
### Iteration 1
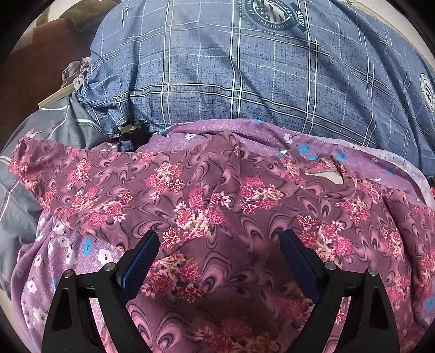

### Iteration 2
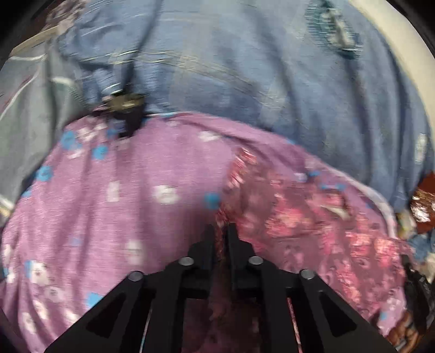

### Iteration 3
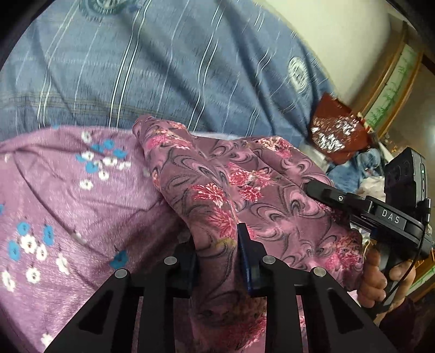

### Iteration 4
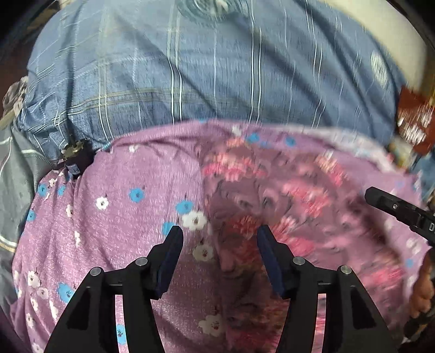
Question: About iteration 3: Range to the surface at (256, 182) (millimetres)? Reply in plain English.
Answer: The camera is 180 millimeters from the surface at (256, 182).

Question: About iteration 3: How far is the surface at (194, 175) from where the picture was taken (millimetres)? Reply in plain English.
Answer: The depth is 115 millimeters.

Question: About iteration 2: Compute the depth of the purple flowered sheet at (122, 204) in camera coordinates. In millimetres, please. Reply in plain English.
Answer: Depth: 125 millimeters.

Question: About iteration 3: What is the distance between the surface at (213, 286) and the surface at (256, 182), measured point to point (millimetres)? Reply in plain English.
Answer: Straight line: 124 millimeters.

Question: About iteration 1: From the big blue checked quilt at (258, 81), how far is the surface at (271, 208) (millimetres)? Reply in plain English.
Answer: About 171 millimeters, straight-line.

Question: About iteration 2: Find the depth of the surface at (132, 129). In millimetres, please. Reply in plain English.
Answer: 169 millimeters or so.

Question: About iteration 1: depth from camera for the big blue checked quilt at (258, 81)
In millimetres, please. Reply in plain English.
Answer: It's about 197 millimeters away.

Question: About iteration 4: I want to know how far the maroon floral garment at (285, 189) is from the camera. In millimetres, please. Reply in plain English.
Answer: The maroon floral garment at (285, 189) sits about 192 millimeters away.

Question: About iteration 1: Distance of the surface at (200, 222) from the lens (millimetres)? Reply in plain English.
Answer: 151 millimeters.

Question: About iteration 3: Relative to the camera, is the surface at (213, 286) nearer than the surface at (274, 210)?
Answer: Yes.

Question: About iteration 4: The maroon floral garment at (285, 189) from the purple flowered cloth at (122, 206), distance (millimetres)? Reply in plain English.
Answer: Best guess: 196 millimeters.

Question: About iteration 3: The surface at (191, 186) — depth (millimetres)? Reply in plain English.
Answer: Depth: 108 millimeters.

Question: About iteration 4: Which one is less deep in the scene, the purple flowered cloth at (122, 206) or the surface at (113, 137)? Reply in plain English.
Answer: Pretty sure it's the purple flowered cloth at (122, 206).

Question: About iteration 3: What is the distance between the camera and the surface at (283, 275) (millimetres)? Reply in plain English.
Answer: It's about 64 millimeters away.

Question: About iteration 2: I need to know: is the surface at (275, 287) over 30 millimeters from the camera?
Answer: Yes.

